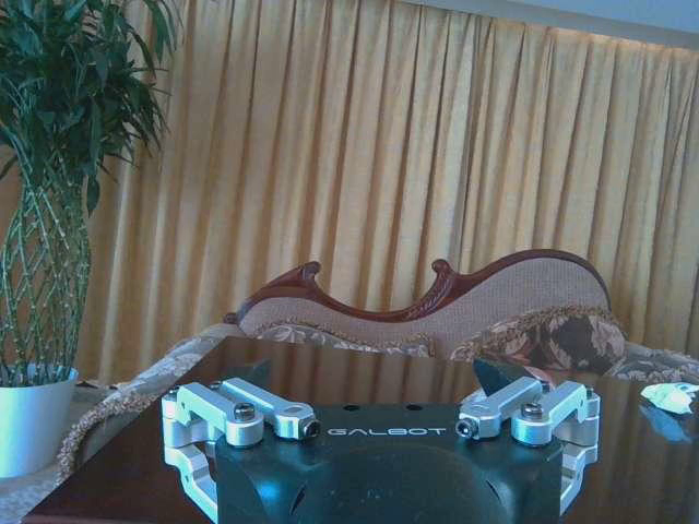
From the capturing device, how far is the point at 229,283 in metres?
2.372

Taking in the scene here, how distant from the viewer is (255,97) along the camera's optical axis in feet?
7.604

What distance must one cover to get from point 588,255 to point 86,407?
2.848 meters

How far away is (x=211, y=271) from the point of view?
7.761 feet

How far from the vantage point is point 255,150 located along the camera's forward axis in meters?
2.329

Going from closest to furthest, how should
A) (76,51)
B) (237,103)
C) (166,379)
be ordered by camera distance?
(166,379)
(76,51)
(237,103)

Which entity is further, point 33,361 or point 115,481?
point 33,361

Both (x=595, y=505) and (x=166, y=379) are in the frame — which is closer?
(x=595, y=505)

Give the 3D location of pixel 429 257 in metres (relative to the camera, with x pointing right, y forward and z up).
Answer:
(0.425, 2.308, 0.054)

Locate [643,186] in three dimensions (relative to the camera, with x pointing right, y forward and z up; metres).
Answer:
(1.723, 2.501, 0.475)

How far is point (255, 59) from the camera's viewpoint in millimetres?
2306

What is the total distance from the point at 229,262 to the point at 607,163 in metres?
2.250

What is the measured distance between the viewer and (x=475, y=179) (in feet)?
7.949

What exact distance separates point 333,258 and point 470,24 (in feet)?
4.898

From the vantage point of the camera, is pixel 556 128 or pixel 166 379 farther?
pixel 556 128

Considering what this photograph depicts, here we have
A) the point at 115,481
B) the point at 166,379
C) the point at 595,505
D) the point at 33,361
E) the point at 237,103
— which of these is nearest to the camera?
the point at 115,481

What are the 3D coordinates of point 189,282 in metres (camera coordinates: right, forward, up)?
(-0.885, 2.361, -0.083)

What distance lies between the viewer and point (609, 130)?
2487mm

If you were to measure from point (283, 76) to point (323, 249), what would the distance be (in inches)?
37.80

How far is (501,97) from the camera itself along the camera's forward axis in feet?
7.944

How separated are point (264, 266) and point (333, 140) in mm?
793

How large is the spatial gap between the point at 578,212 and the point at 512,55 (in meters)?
0.977

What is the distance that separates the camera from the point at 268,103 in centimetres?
232.3
